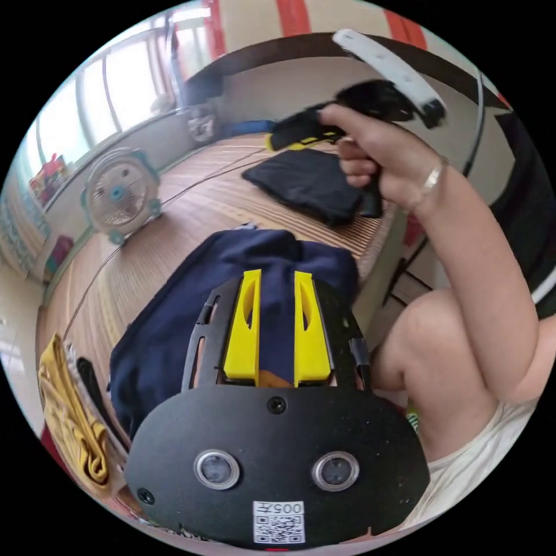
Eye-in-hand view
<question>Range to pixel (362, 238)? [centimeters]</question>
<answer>33.2</answer>
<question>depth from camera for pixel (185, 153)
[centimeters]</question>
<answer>106.5</answer>
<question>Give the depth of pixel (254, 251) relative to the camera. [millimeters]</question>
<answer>311</answer>
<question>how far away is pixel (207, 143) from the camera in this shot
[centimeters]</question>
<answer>103.7</answer>
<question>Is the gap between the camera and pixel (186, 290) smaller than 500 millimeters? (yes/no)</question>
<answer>Yes</answer>
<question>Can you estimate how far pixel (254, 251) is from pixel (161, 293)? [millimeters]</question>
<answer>224</answer>
